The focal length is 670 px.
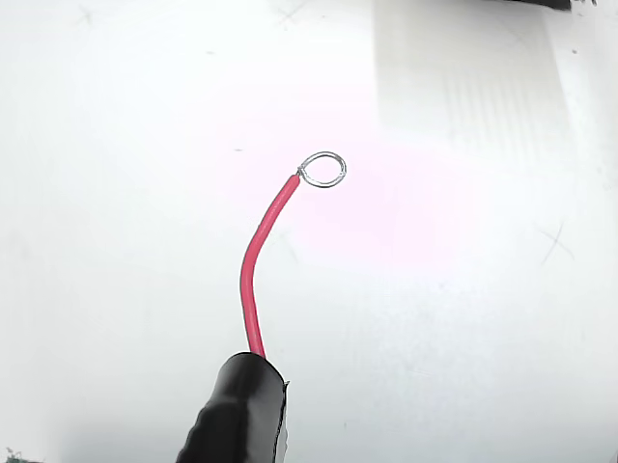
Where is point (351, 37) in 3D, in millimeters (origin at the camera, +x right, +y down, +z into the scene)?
(12, -92, 300)

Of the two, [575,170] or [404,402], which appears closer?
[404,402]

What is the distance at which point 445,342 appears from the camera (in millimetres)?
238

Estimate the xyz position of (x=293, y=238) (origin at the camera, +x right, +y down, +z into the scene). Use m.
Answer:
(-0.013, 0.002, 0.256)

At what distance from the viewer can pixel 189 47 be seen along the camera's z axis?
0.298 m

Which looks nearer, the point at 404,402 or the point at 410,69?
the point at 404,402

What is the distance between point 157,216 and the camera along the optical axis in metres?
0.260

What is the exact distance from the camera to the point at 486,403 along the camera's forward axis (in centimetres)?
22.8

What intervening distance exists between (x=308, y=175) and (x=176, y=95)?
2.90 inches

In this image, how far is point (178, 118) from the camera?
0.281 meters

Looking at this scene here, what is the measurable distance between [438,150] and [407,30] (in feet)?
0.228

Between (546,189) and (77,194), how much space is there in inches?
7.78

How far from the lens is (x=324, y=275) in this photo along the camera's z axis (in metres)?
0.250

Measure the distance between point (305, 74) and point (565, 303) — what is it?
0.149m

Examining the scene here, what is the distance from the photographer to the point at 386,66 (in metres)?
0.293

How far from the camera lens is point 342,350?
0.778 feet

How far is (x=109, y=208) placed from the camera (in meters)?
0.262

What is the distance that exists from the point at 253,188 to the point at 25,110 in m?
0.125

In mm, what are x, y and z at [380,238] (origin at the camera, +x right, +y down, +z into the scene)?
(21, 2, 256)

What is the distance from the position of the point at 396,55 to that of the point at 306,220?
0.094 meters
